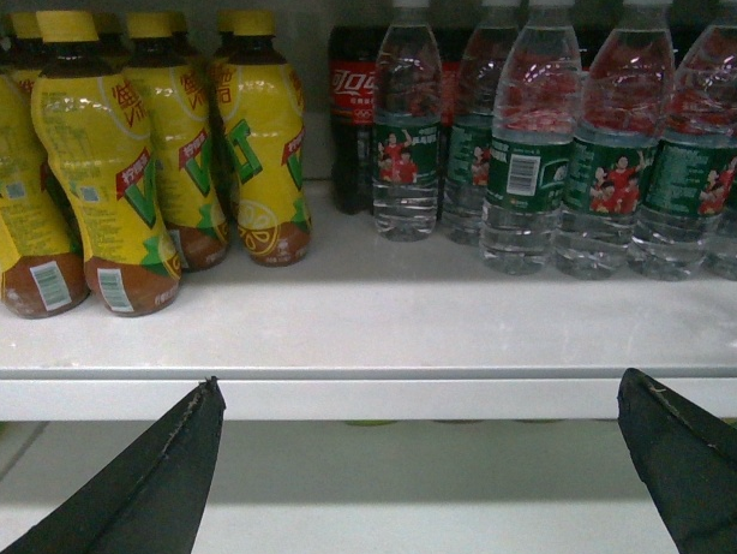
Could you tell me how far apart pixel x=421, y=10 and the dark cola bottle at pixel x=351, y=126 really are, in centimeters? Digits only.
12.9
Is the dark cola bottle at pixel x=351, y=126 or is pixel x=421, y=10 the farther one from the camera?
dark cola bottle at pixel x=351, y=126
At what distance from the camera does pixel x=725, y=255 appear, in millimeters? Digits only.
406
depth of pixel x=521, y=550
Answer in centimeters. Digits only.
45.9
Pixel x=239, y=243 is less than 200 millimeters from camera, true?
no
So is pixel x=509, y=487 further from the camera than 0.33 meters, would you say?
yes
